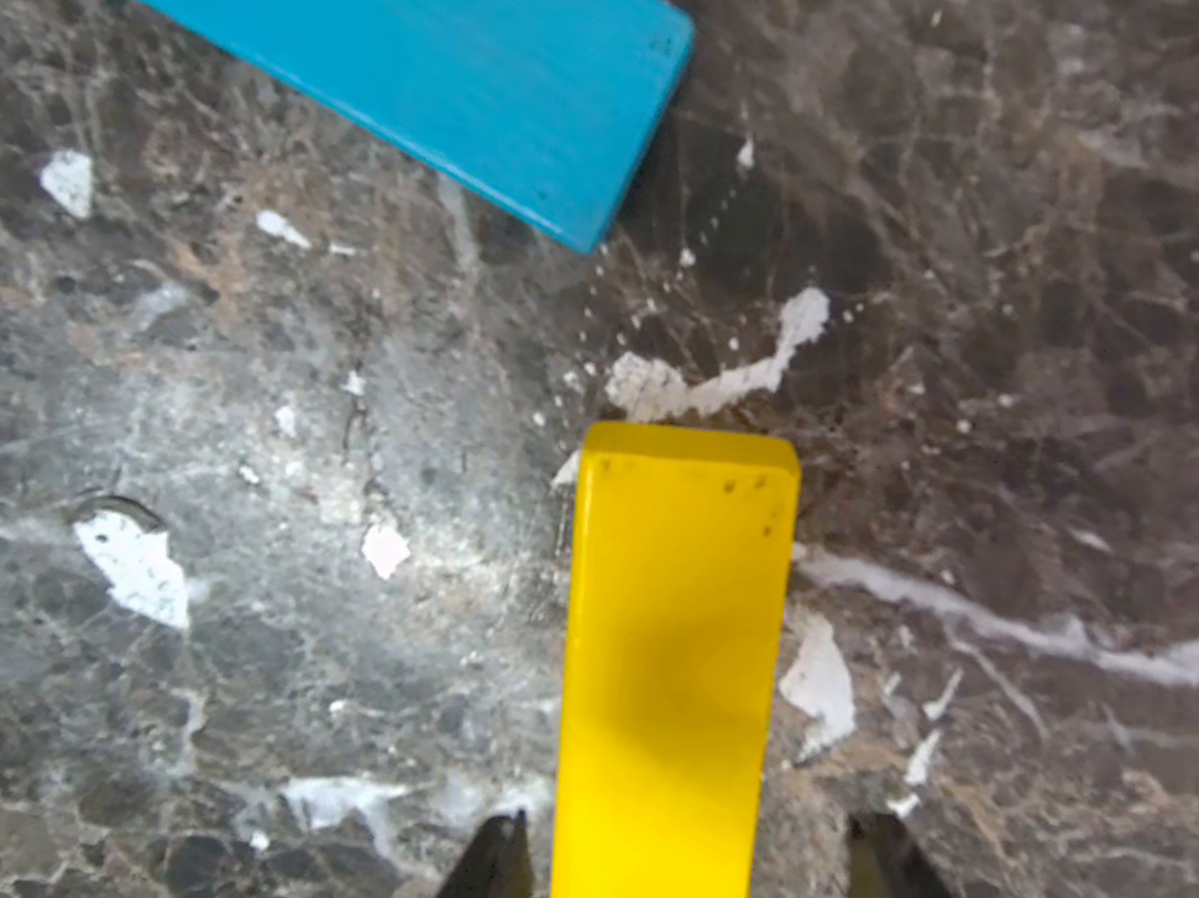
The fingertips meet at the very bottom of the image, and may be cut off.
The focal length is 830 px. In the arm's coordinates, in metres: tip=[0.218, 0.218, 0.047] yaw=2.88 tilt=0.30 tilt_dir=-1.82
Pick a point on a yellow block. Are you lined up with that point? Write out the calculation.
Yellow block: at (674, 675)
Spot straight below the gripper: (689, 784)
Error right in the image ≈ -0.002 m
Error up in the image ≈ 0.015 m
Image right, in the arm's axes = (cos(yaw), sin(yaw)) = (cos(2.88), sin(2.88)) = (-0.966, 0.259)
Image up, in the arm's axes = (-sin(yaw), cos(yaw)) = (-0.259, -0.966)
Move = error right * image right + error up * image up = -0.002 * (-0.966, 0.259) + 0.015 * (-0.259, -0.966) = (-0.002, -0.015) m
New position = tip + move = (0.218, 0.218) + (-0.002, -0.015) = (0.216, 0.203) m
Distance to move = sqrt((-0.002)^2 + (-0.015)^2) = 0.015 m
Lined up (within 0.02 m)? 0.015 < 0.02, so yes
